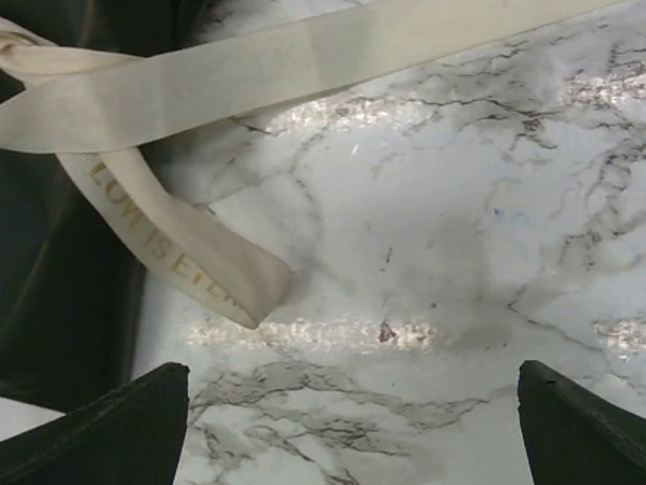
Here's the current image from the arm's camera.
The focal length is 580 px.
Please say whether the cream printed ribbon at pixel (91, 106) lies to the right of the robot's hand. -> No.
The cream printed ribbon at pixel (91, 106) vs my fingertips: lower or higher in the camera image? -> Higher.
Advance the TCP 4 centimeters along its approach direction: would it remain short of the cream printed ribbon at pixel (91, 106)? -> Yes.
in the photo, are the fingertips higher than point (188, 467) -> Yes.
